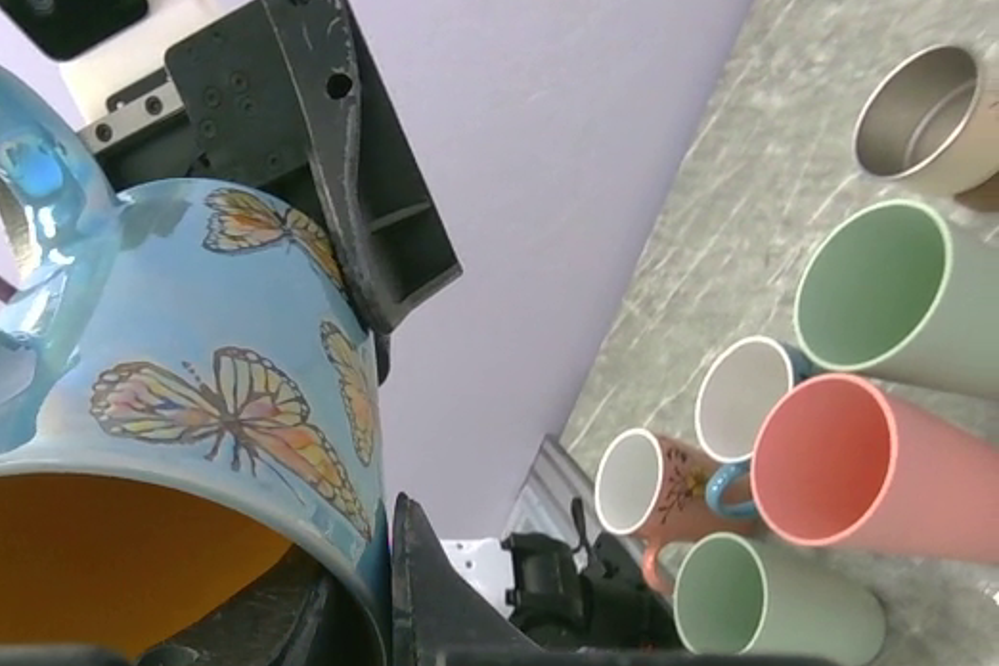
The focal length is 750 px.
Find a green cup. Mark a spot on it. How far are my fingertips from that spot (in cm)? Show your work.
Where the fingertips would meet: pixel (373, 512), depth ≈ 14.9 cm
Green cup: pixel (898, 289), depth ≈ 39.9 cm
Forward = object depth − fingertip depth = 39.9 − 14.9 = 25.0 cm
Right of the fingertips ≈ 27.2 cm
Down from the fingertips ≈ -8.8 cm
Total distance = √(forward² + right² + down²) = √(25.0² + 27.2² + (-8.8)²) = 38.0 cm
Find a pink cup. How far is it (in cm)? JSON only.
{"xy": [856, 469], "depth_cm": 41.1}
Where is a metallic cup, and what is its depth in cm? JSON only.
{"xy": [929, 125], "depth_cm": 44.7}
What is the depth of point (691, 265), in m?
0.727
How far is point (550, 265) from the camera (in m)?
0.827
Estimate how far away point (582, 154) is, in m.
0.787
